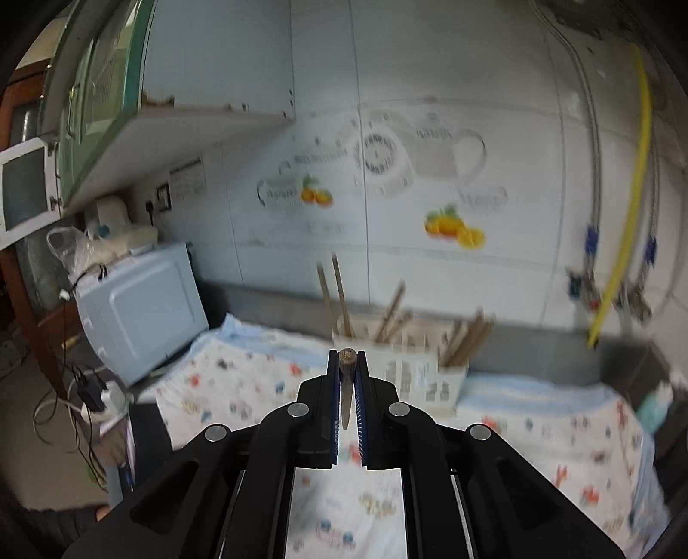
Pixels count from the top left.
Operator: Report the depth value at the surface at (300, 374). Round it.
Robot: 50 centimetres
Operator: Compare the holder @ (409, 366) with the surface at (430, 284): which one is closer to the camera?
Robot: the holder @ (409, 366)
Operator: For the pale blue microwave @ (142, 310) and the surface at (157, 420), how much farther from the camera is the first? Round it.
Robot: 32 centimetres
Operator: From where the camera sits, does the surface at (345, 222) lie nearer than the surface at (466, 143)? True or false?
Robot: false
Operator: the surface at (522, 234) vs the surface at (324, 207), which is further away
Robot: the surface at (324, 207)
